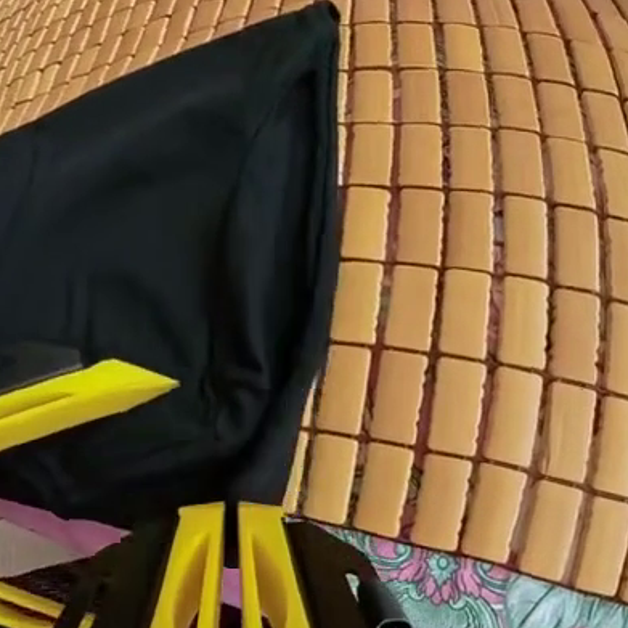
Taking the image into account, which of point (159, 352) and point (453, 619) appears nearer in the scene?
point (453, 619)

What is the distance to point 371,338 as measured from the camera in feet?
0.621

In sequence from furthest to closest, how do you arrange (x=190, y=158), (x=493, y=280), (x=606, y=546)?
(x=190, y=158) > (x=493, y=280) > (x=606, y=546)

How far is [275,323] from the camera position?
0.191 m

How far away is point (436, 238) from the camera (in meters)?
0.197

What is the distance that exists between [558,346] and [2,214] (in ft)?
1.132

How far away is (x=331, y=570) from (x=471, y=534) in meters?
0.097

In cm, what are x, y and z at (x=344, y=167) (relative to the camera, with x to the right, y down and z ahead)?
(1.5, -6.9, 21.8)

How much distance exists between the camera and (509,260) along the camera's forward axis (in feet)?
0.610

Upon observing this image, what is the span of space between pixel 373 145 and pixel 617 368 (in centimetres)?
14.0

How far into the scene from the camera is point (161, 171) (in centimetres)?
24.3

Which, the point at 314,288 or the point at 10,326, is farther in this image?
the point at 10,326

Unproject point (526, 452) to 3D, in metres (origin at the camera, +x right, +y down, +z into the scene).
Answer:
(0.082, 0.045, 0.161)

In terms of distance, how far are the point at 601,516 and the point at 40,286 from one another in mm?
310

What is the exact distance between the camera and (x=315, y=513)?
0.172 metres

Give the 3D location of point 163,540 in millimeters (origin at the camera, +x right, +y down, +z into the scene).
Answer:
(-33, 49, 87)

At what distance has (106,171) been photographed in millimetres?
258

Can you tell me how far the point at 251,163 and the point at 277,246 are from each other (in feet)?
0.146

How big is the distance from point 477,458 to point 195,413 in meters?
0.120

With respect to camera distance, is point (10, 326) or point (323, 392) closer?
point (323, 392)

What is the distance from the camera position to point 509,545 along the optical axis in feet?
0.493

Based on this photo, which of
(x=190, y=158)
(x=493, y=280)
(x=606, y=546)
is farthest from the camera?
(x=190, y=158)

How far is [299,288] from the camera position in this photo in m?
0.196
